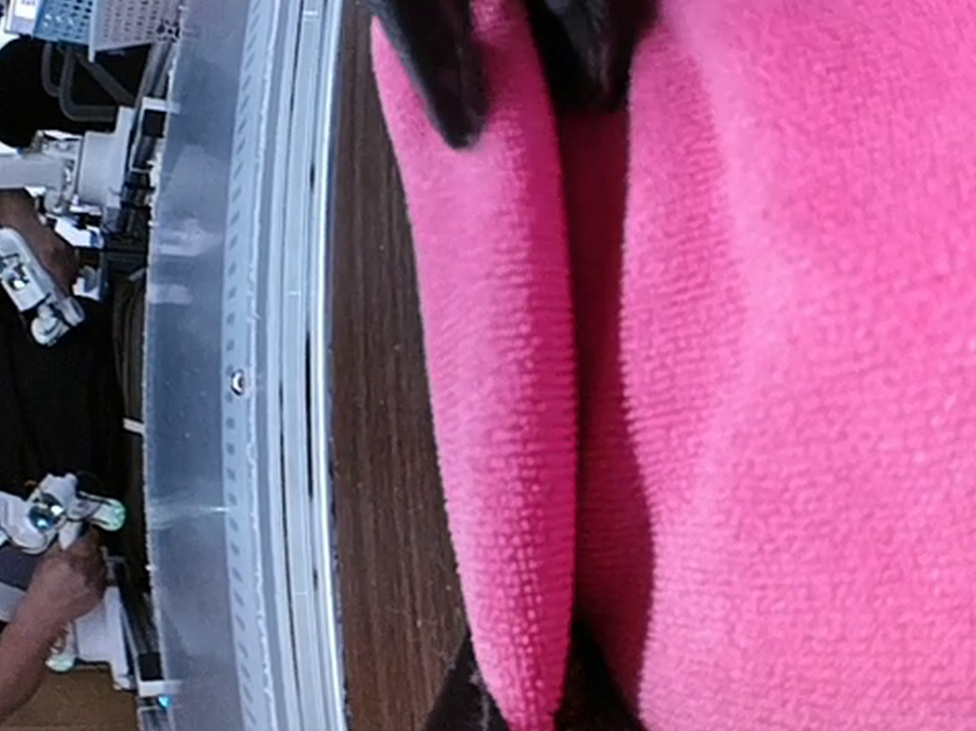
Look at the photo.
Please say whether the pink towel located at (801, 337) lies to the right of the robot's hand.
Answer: yes
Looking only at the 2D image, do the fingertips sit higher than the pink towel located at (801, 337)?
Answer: no
